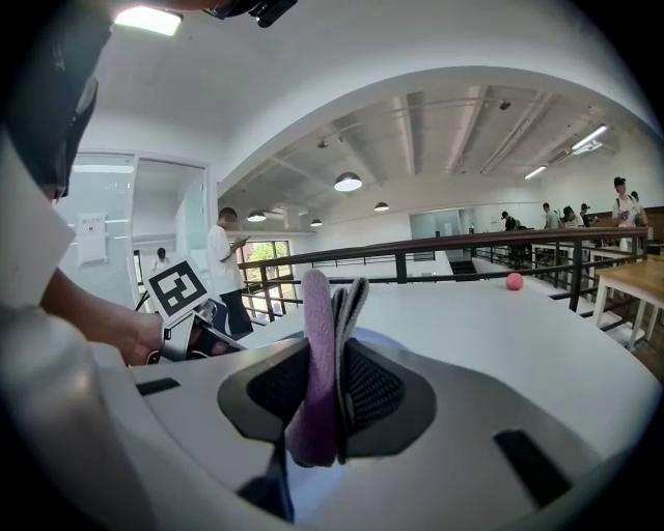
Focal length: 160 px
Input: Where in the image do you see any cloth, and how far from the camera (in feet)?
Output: [315, 352], 0.3ft
